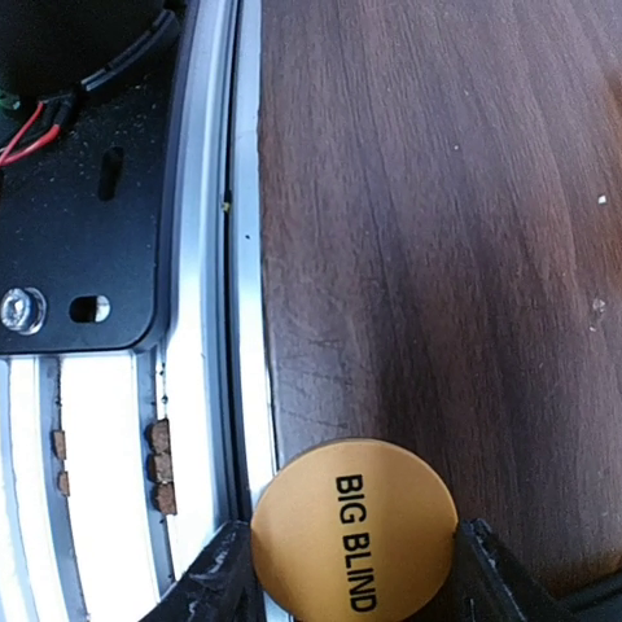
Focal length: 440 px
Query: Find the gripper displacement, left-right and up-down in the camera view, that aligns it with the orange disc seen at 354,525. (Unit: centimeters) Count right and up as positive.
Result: (+0.0, +1.0)
